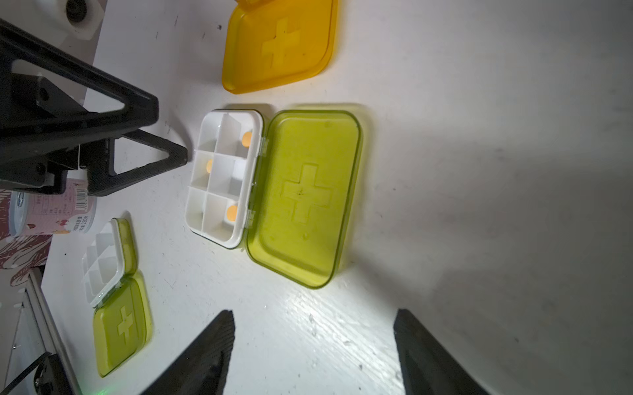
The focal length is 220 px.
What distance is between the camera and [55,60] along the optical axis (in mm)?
108

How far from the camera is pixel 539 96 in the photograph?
0.10m

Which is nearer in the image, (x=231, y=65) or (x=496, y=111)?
(x=496, y=111)

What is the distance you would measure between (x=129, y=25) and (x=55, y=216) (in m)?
0.26

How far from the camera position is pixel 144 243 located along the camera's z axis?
9.61 inches

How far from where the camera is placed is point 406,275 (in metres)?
0.12

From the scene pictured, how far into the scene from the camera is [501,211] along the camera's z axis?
99 millimetres

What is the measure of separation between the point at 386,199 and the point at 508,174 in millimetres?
54

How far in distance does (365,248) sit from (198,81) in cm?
21.4

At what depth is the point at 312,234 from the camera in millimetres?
143

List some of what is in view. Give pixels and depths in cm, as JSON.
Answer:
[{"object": "open green-lidded pillbox", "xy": [273, 191], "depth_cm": 16.1}]

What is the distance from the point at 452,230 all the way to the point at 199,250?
0.19 metres

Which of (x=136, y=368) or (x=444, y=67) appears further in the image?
(x=136, y=368)

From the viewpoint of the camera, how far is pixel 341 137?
138mm

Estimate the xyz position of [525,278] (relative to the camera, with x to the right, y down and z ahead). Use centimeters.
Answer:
(8.9, 3.3, 9.3)

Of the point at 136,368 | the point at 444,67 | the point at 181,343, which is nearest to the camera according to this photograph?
the point at 444,67

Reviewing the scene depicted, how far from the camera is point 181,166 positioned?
220mm

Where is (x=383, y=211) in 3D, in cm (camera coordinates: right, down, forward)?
(3.8, 0.8, 12.4)
